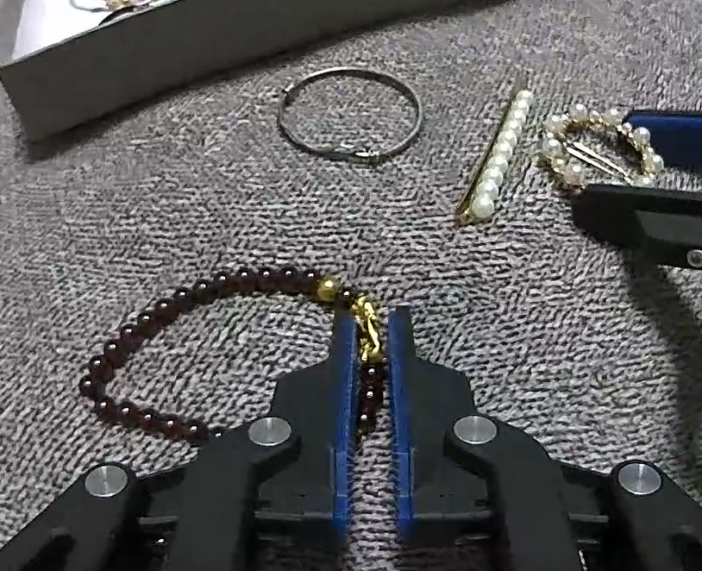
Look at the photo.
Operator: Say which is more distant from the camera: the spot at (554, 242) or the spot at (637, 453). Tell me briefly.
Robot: The spot at (554, 242), by depth.
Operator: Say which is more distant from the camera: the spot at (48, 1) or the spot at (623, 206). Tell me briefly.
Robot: The spot at (48, 1), by depth.
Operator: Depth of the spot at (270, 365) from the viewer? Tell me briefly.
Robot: About 0.120 metres.
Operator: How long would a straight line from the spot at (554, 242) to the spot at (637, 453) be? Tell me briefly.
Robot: Best guess: 0.059 metres.
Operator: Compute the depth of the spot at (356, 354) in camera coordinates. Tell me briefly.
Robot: That's 0.111 metres.
